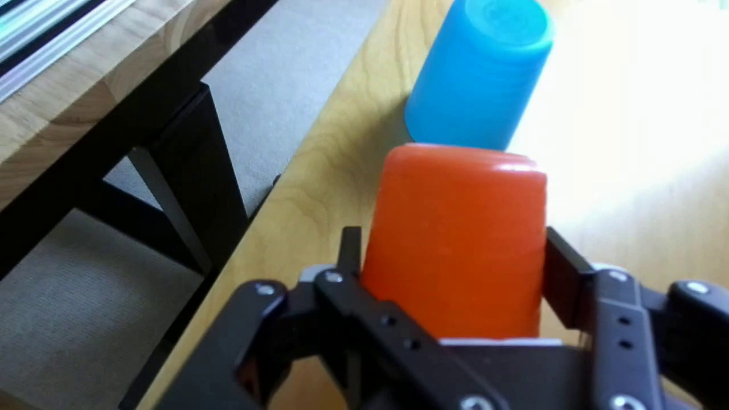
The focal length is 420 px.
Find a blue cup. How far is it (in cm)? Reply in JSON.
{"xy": [479, 85], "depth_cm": 21.8}
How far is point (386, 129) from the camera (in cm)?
27.8
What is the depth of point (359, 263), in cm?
13.2
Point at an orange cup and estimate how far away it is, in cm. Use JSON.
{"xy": [462, 221], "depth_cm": 13.4}
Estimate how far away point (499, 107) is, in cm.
22.8
